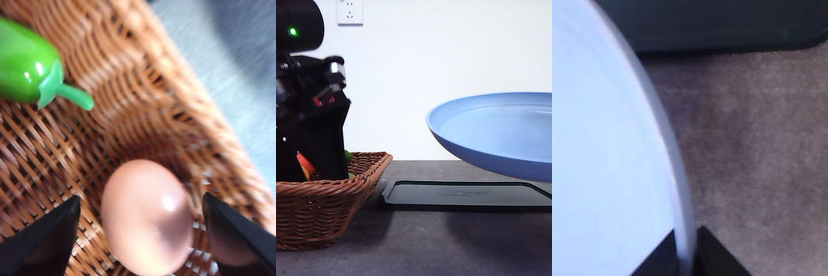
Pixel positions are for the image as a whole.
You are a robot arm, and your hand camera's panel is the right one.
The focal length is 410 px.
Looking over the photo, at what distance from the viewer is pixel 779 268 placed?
21.4cm

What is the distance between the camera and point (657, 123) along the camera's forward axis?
0.307 ft

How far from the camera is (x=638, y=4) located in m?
0.293

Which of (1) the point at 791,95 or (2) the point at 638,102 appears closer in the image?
(2) the point at 638,102

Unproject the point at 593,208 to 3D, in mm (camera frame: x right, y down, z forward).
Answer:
(-37, 27, 157)

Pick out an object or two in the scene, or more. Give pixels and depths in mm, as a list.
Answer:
- grey table (825, 197): 208 mm

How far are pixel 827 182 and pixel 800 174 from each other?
0.048ft

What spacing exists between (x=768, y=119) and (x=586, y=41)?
12.6 cm

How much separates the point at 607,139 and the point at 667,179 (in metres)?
0.054

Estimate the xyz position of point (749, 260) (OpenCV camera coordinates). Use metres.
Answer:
(0.033, 0.068, 0.223)

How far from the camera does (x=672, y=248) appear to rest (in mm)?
106

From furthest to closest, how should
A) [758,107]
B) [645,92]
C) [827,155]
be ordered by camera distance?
1. [758,107]
2. [827,155]
3. [645,92]

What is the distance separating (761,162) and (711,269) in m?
0.141

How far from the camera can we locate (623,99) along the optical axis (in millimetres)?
131

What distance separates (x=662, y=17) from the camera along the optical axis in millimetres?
279

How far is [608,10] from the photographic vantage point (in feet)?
1.006

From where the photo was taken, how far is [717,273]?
0.300 ft

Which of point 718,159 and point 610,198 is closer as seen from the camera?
point 610,198
